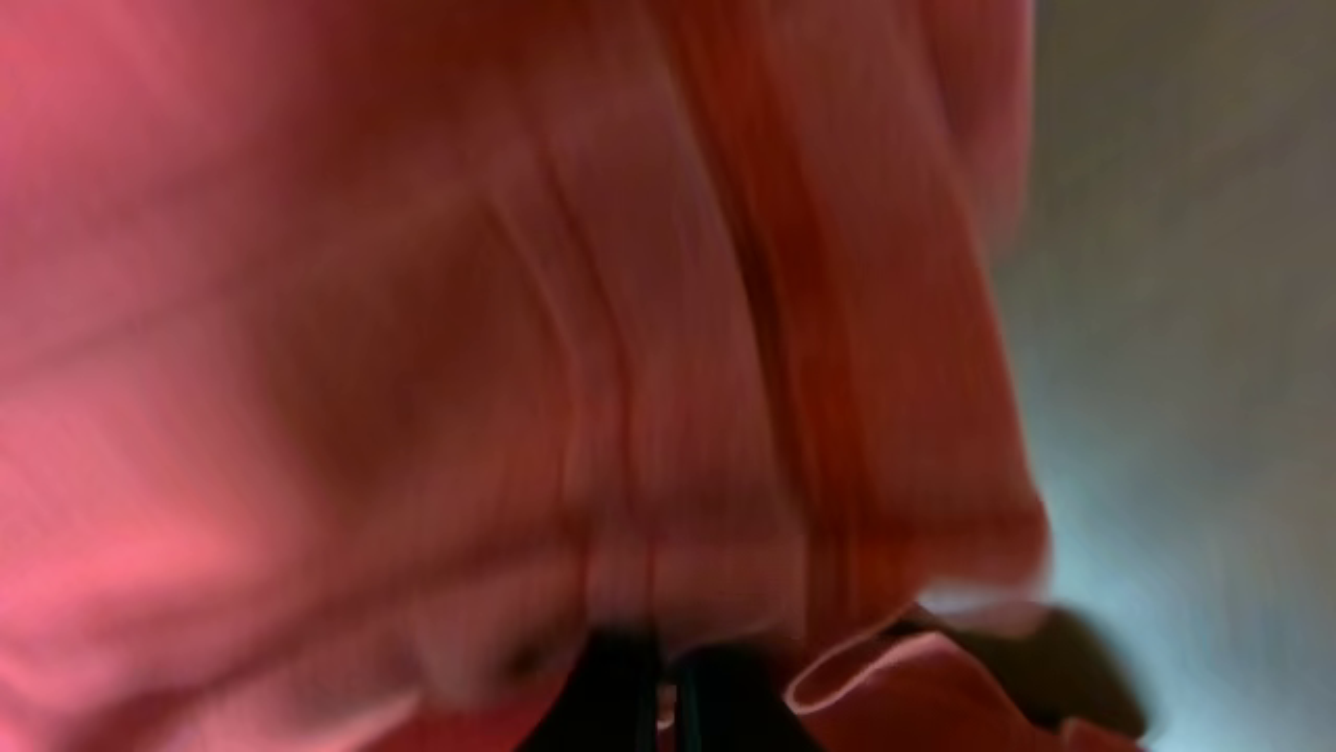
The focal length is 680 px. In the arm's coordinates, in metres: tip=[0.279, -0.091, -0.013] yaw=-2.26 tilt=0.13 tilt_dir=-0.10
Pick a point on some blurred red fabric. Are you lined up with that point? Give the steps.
Blurred red fabric: at (525, 314)
Where the gripper would land: (660, 621)
Gap right in the picture: about -0.016 m
Gap up in the picture: about 0.043 m
Picture right, in the arm's axes = (cos(yaw), sin(yaw)) = (cos(-2.26), sin(-2.26)) = (-0.636, -0.772)
Picture up, in the arm's axes = (-sin(yaw), cos(yaw)) = (0.772, -0.636)
Move = gap right * picture right + gap up * picture up = -0.016 * (-0.636, -0.772) + 0.043 * (0.772, -0.636) = (0.043, -0.015) m
Target = tip + move = (0.279, -0.091) + (0.043, -0.015) = (0.322, -0.106) m
Length of the move = sqrt(0.043^2 + (-0.015)^2) = 0.046 m
Lined up (within 0.02 m)? 0.046 >= 0.02, so no
